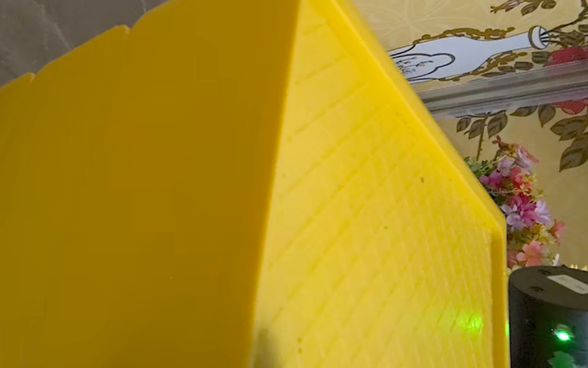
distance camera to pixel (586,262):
0.744 m
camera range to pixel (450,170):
0.206 m
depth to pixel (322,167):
0.122 m
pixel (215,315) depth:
0.095 m
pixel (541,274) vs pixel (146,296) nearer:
Pixel (146,296)
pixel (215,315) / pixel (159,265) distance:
0.021 m
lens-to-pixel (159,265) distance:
0.107 m
